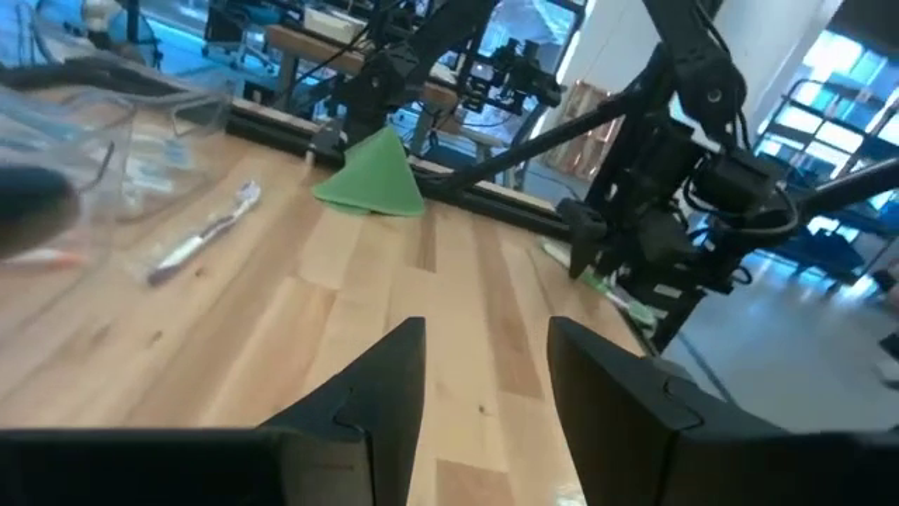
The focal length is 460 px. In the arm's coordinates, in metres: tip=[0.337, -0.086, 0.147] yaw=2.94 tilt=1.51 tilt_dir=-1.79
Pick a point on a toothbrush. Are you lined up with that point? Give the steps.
Toothbrush: pixel (247, 196)
Where the gripper would land if it went straight down: below the image
Offset right in the image: about -0.182 m
Offset up in the image: about 0.347 m
Image right, in the arm's axes = (cos(yaw), sin(yaw)) = (cos(2.94), sin(2.94)) = (-0.980, 0.200)
Image up, in the arm's axes = (-sin(yaw), cos(yaw)) = (-0.200, -0.980)
Move = offset right * image right + offset up * image up = -0.182 * (-0.980, 0.200) + 0.347 * (-0.200, -0.980) = (0.109, -0.376) m
Goal = tip + move = (0.337, -0.086) + (0.109, -0.376) = (0.446, -0.462) m
Length of the move = sqrt(0.109^2 + (-0.376)^2) = 0.391 m
Lined up (within 0.02 m)? 0.391 >= 0.02, so no
